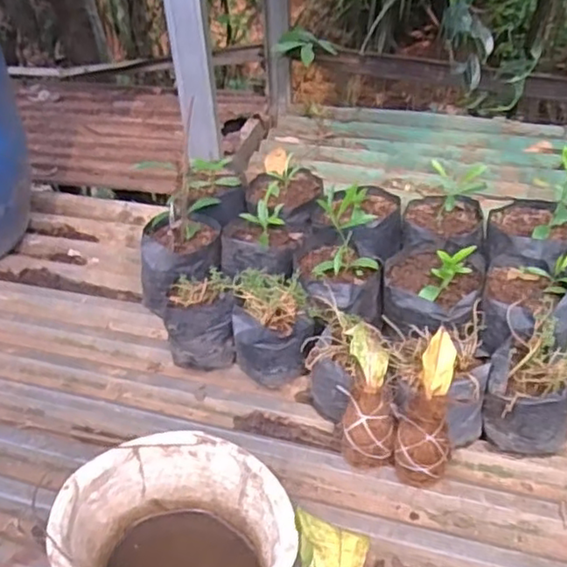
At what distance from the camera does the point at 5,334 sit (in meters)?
1.141

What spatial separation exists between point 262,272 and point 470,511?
0.463 metres

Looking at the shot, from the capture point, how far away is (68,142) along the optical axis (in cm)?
177.6

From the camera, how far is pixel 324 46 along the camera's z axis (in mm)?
1651

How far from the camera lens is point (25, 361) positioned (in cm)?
110.3

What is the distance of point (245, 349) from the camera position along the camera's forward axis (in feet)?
3.268

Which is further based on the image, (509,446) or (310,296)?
(310,296)

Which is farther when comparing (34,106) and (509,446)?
(34,106)

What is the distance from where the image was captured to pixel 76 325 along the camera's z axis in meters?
1.166

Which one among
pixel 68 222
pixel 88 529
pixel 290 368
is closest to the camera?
pixel 88 529

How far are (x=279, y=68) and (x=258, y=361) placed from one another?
1073 mm

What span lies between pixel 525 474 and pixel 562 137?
1.012 m

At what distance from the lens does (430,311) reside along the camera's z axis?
97.5cm

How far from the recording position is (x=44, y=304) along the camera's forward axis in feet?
4.014

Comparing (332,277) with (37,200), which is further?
(37,200)

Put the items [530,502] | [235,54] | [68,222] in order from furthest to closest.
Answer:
[235,54] > [68,222] > [530,502]

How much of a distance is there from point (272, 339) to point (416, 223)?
35.2 cm

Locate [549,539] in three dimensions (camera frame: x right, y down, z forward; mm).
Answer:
(334, 322, 807)

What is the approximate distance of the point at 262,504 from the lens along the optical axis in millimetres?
707

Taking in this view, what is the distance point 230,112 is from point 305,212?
2.252ft

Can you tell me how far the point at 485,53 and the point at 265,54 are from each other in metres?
0.834

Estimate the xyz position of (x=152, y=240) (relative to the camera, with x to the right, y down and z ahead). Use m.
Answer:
(-0.228, -0.075, 1.121)

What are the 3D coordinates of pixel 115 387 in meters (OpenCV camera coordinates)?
(-0.276, 0.171, 1.055)
